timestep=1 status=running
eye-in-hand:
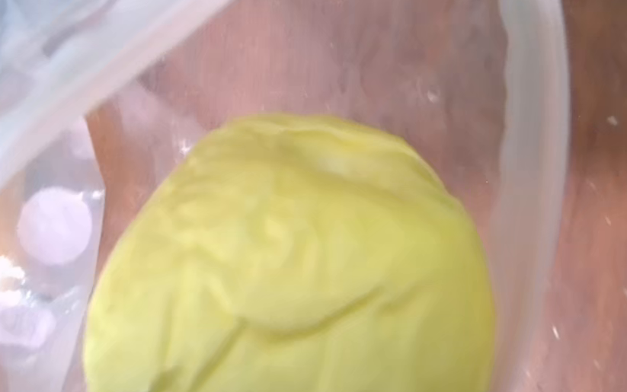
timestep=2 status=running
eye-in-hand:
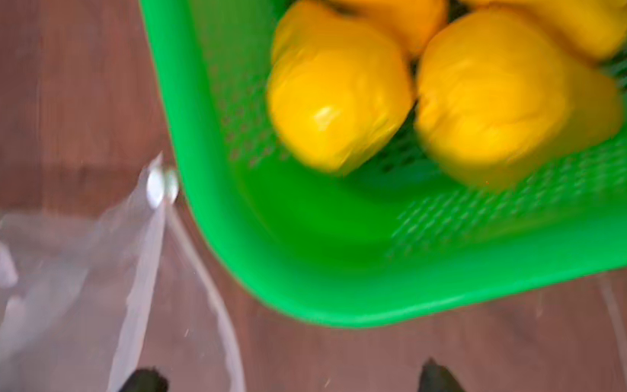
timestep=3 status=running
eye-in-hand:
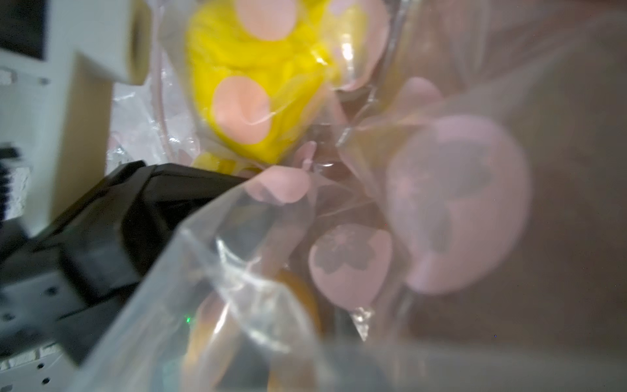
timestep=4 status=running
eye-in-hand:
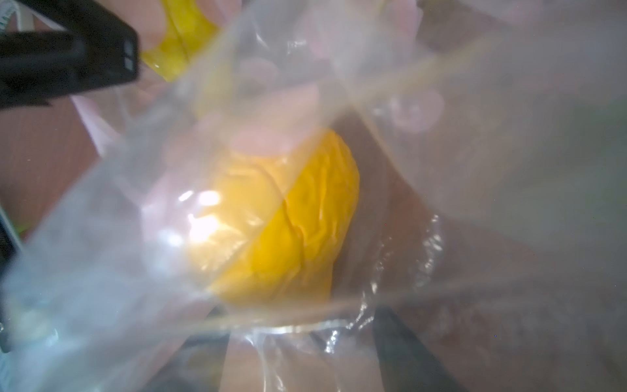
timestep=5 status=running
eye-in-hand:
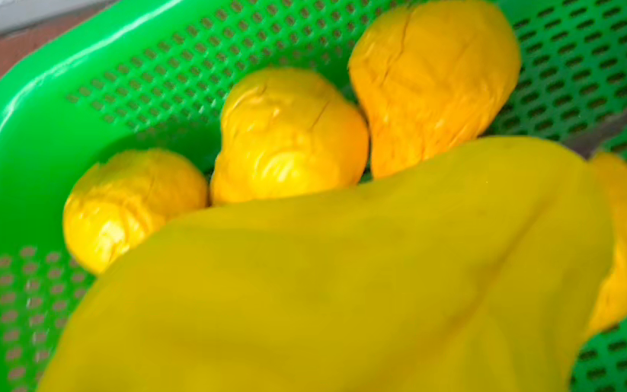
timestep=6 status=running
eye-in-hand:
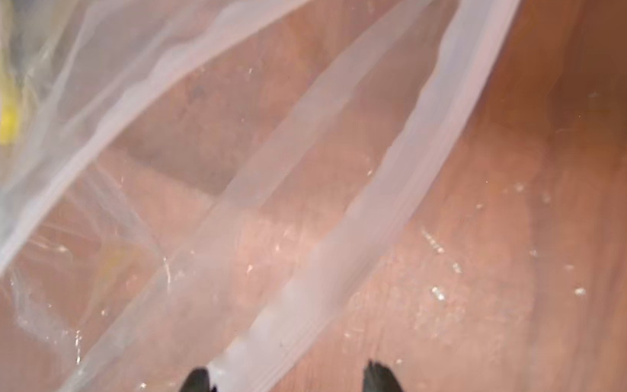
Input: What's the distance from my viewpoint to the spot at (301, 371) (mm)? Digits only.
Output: 228
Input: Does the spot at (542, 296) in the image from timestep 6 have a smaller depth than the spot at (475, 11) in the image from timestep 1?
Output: no
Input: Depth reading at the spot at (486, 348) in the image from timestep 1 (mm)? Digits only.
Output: 81
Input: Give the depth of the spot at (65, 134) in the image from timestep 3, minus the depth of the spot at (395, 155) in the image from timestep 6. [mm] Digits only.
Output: -110
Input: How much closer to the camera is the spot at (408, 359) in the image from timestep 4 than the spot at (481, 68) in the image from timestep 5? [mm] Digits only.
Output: 127
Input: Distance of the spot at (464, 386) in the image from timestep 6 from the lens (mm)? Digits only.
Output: 202
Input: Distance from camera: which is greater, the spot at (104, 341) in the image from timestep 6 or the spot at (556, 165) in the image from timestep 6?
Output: spot at (104, 341) in the image from timestep 6
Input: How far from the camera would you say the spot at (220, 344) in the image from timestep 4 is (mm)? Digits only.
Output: 76
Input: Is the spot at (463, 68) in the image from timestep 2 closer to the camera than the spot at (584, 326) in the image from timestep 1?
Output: no
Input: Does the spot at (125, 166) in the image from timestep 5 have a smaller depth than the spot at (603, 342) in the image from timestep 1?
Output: no
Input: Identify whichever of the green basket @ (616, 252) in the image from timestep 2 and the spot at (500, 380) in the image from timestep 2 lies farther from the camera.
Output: spot at (500, 380) in the image from timestep 2
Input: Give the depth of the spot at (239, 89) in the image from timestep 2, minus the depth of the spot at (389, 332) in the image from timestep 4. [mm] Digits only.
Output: 152
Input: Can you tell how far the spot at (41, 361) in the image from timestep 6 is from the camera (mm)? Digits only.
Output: 295
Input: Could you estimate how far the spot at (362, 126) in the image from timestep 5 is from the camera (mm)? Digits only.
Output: 225
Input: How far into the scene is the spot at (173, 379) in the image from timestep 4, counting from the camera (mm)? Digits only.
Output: 59
